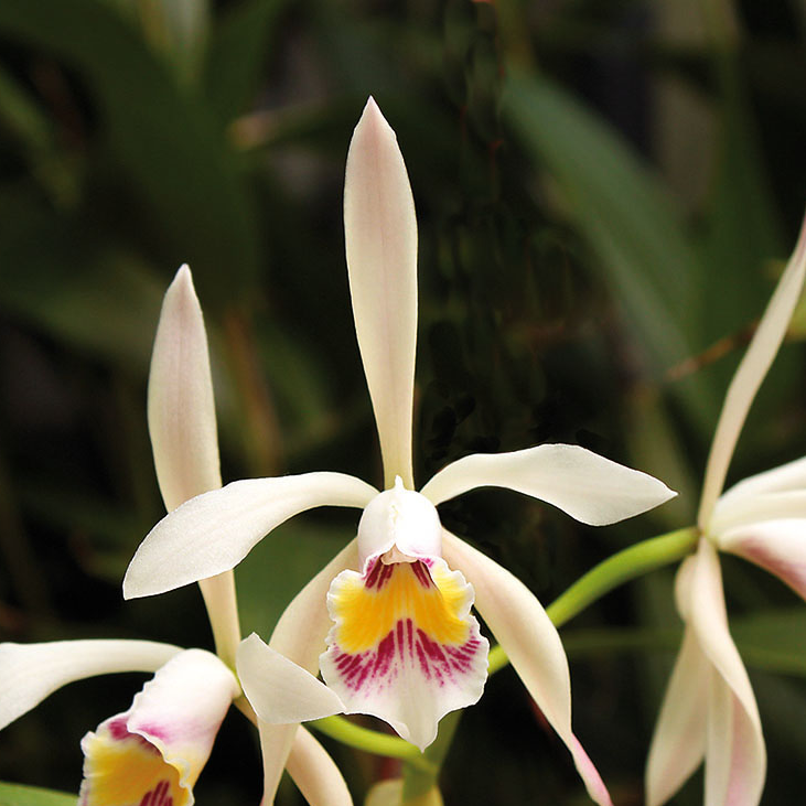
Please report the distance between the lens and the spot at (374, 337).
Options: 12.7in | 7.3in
7.3in
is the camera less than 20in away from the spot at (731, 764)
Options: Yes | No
Yes
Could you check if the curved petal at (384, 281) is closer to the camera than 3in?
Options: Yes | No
No
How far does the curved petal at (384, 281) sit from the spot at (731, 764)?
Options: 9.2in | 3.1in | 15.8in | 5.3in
3.1in
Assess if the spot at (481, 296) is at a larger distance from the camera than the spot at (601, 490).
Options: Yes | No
Yes
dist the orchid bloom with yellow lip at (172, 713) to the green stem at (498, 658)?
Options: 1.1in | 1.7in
1.7in
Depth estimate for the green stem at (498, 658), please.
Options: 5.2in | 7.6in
7.6in
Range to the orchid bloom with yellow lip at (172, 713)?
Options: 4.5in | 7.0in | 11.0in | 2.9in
7.0in
